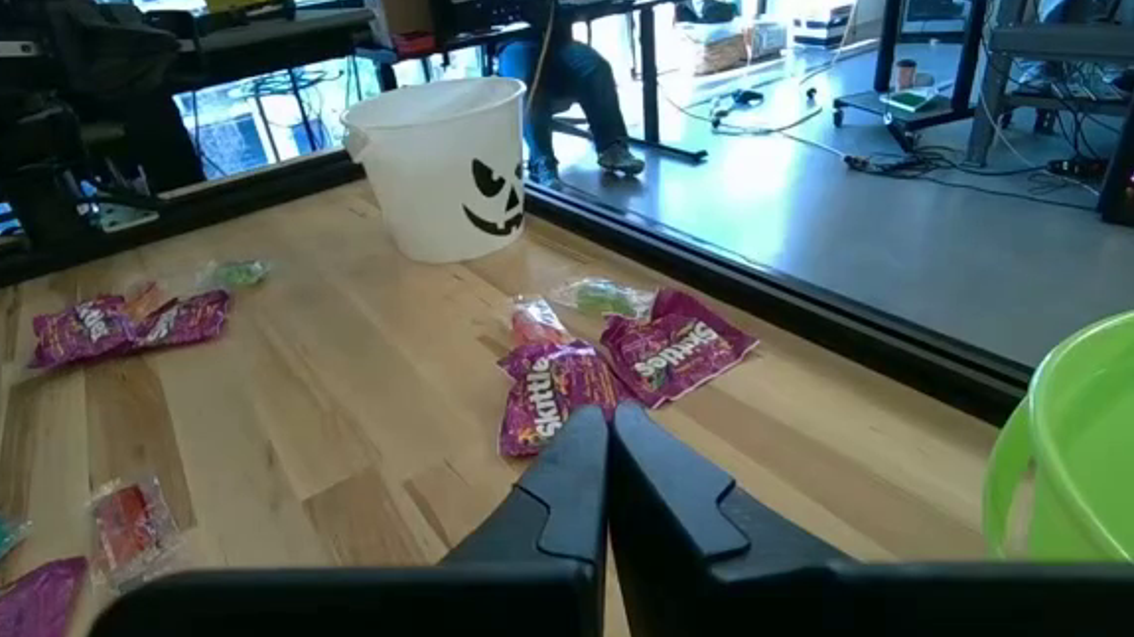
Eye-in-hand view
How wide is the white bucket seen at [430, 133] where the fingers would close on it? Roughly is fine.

~11cm

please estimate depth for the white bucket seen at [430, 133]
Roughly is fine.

~45cm

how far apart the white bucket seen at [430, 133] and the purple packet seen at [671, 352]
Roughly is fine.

~23cm

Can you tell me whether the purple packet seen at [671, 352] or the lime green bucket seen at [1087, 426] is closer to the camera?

The lime green bucket

